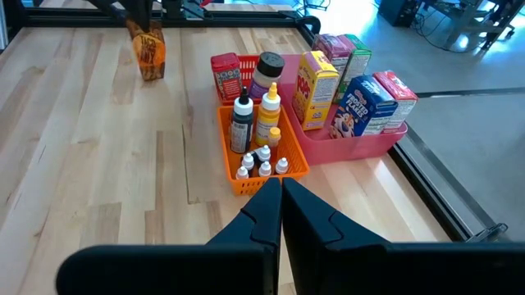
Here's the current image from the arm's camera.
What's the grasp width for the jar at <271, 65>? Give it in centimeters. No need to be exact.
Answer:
~4 centimeters
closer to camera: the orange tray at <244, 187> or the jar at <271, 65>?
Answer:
the orange tray
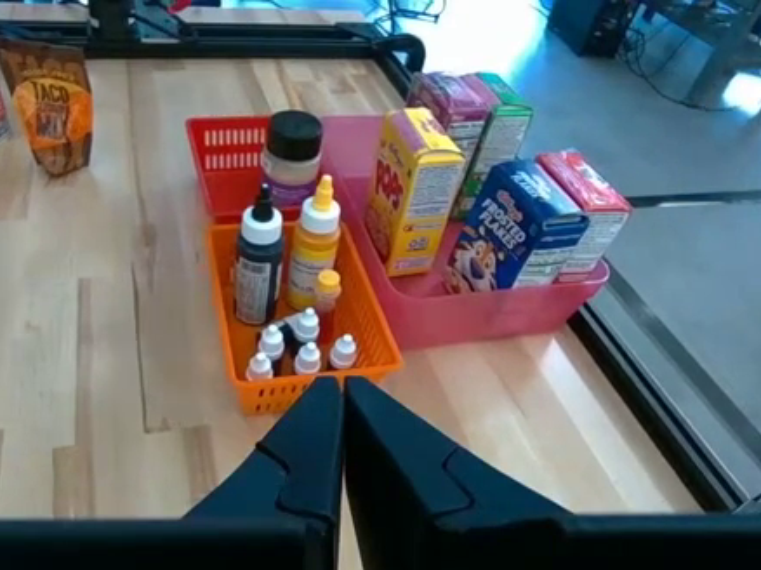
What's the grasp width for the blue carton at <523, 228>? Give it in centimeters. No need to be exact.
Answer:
~8 centimeters
